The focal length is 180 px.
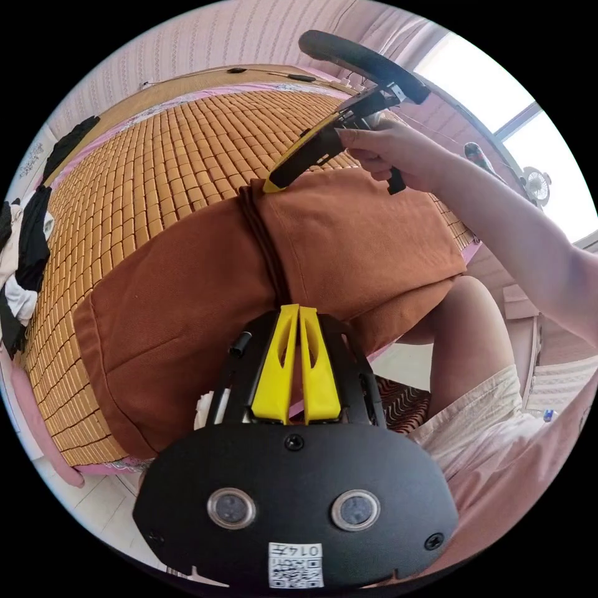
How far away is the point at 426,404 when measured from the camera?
277 mm

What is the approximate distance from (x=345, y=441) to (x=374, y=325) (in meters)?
0.182

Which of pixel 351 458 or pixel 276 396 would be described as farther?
pixel 276 396

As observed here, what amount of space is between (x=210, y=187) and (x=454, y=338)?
55.2 centimetres

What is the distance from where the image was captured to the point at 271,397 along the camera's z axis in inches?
2.57

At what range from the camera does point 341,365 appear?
0.260 feet

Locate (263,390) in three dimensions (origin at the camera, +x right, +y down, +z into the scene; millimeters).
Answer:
(-16, 36, 68)

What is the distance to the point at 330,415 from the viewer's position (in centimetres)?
6.0

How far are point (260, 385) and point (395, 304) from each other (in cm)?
21.5

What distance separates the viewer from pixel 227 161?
9.99 inches

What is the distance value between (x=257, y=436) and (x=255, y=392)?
0.022 metres

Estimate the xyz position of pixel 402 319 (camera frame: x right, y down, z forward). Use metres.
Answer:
(0.142, 0.019, 0.222)

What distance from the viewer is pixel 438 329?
0.344 meters

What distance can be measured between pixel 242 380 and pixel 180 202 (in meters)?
0.297

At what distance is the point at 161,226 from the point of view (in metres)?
0.199

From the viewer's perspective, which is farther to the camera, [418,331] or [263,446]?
[418,331]

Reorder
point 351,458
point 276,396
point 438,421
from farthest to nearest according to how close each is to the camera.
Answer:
1. point 438,421
2. point 276,396
3. point 351,458

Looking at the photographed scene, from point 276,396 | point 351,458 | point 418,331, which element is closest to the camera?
point 351,458

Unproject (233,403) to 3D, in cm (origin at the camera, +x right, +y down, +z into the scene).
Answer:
(-2.7, 3.9, 6.1)

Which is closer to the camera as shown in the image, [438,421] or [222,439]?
[222,439]

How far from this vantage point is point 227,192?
0.237 meters

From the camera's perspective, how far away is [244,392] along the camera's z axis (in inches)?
2.58

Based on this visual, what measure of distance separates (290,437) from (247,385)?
0.030 metres
